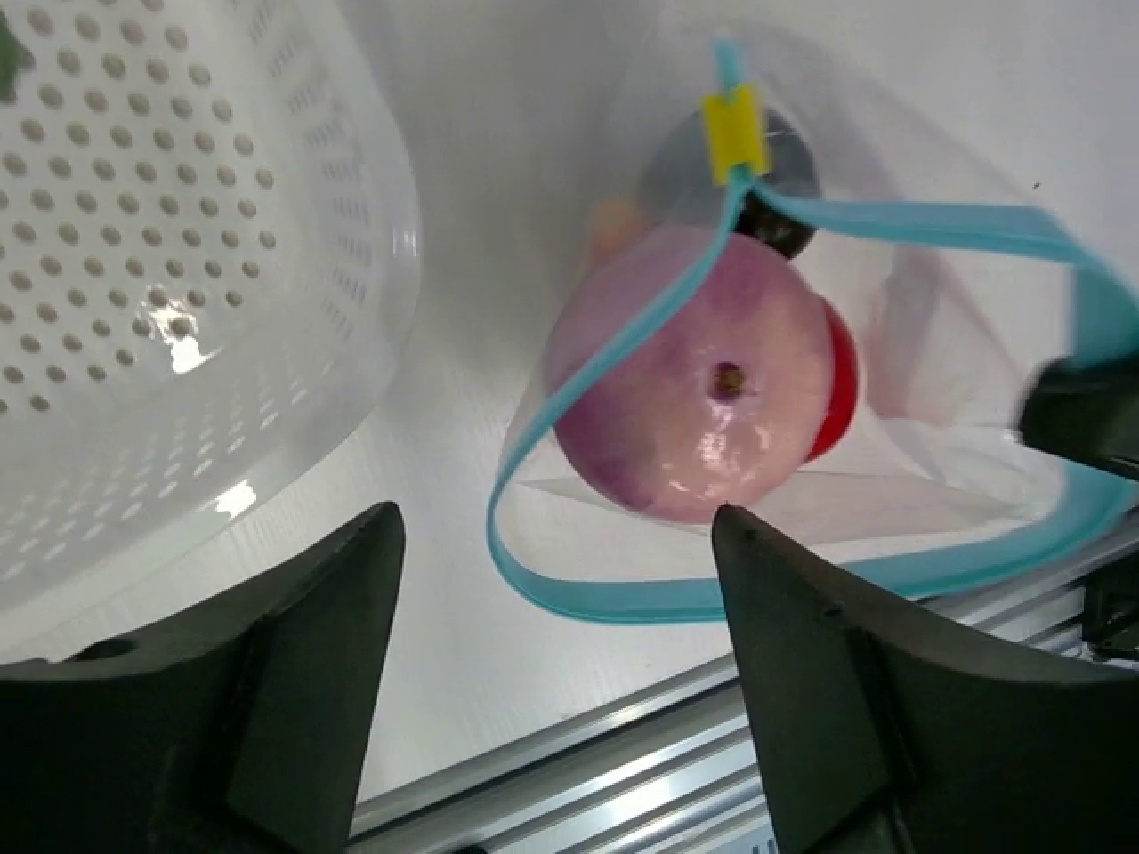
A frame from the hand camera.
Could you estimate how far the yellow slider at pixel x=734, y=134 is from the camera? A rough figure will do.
0.11 metres
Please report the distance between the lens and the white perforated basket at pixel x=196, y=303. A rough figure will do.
0.24 metres
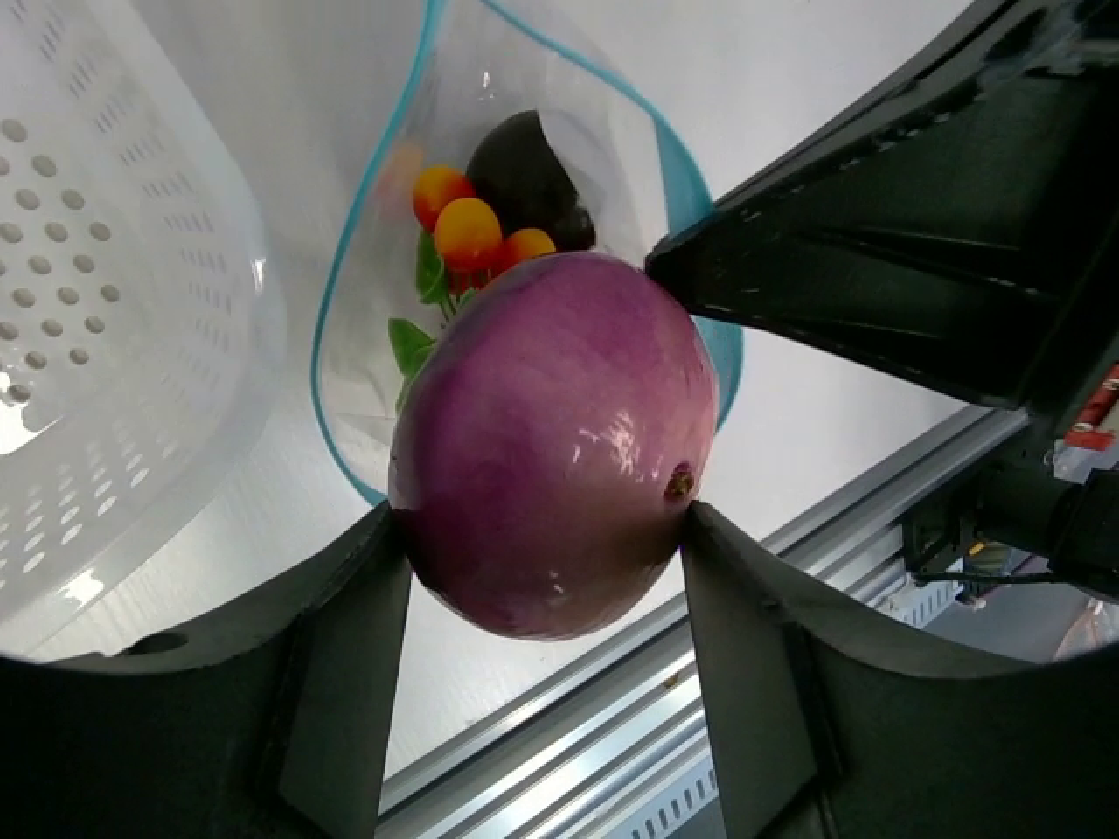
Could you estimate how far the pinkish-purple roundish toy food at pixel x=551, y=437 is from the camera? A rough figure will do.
0.11 metres
